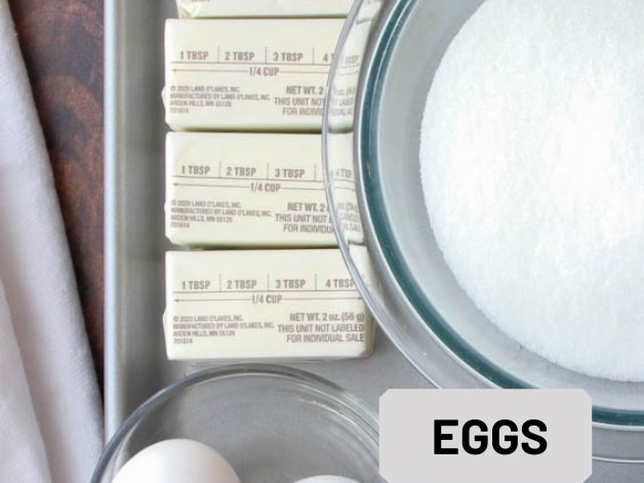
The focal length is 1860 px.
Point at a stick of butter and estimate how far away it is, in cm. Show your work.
Position in the image: (267, 305)
Edges: (168, 302), (366, 308)
Size in the image = √((366 − 168)² + (308 − 302)²) = 198 px
True size ≈ 6.0 cm
Distance from the camera = focal length × true size / size in the image = 1860 × 6.0 / 198 = 56.4 cm
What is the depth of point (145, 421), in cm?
56.2
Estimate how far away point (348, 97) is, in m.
0.528
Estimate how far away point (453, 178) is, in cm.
52.0
